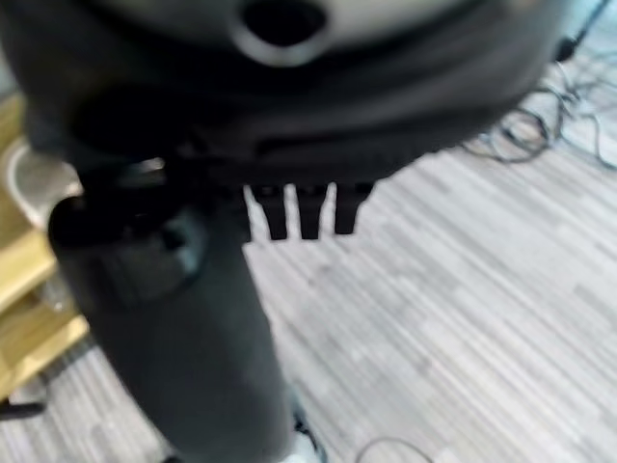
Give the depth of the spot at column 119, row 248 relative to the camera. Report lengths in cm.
5.0 cm
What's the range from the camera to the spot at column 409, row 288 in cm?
63.3 cm
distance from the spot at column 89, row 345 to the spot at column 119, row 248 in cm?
77.7 cm
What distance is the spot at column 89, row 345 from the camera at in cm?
64.1 cm
